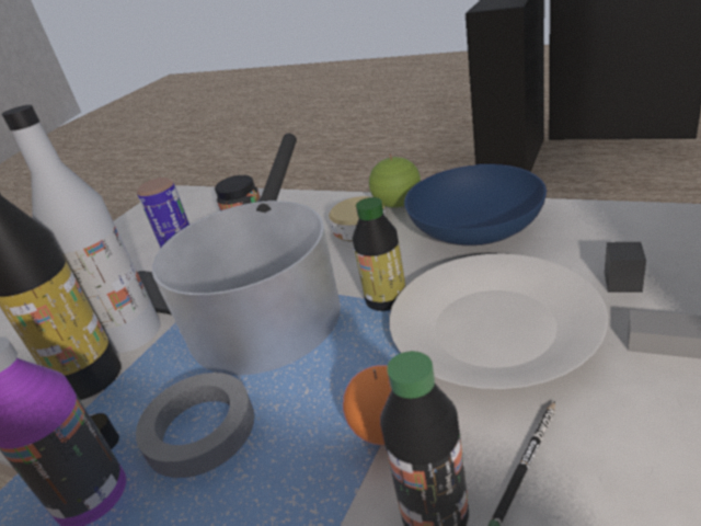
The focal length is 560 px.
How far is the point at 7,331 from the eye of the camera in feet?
2.62

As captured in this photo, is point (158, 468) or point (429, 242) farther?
point (429, 242)

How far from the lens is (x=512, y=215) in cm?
79.6

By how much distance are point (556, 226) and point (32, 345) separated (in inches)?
25.85

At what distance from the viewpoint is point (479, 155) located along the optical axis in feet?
8.56

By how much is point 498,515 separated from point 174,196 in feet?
1.96

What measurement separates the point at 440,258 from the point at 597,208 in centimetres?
23.7

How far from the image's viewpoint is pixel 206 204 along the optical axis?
1043 millimetres

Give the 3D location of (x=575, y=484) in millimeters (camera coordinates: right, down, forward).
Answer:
(180, 177, 444)

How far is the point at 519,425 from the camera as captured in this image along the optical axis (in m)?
0.50

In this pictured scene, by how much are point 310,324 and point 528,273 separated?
264mm

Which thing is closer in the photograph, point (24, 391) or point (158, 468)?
point (24, 391)

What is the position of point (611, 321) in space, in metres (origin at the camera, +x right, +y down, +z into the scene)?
(0.277, 0.062, 0.589)

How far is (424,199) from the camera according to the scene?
833 millimetres

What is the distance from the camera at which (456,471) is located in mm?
392

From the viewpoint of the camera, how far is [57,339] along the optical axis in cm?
59.7
